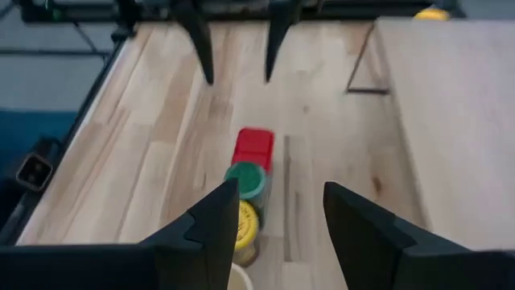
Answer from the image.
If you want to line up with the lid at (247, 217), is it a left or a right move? Pretty sure it's left.
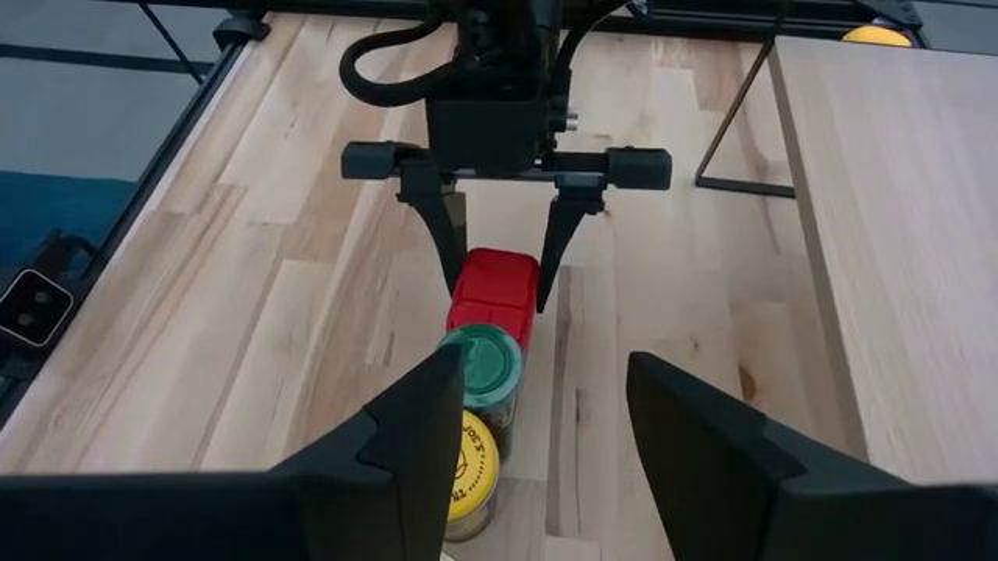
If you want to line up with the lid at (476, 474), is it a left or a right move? Pretty sure it's left.
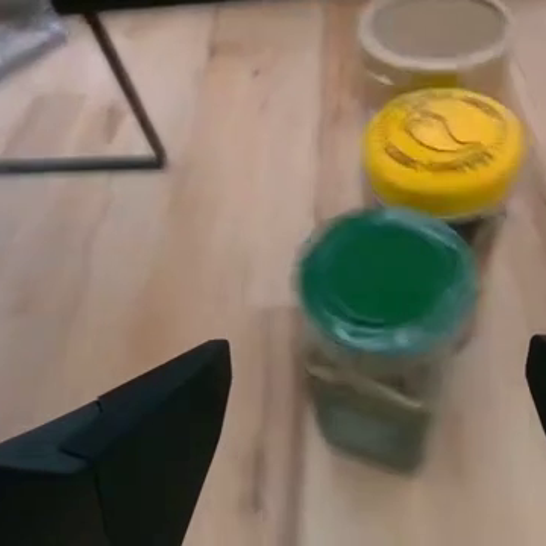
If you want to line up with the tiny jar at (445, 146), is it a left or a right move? Pretty sure it's right.
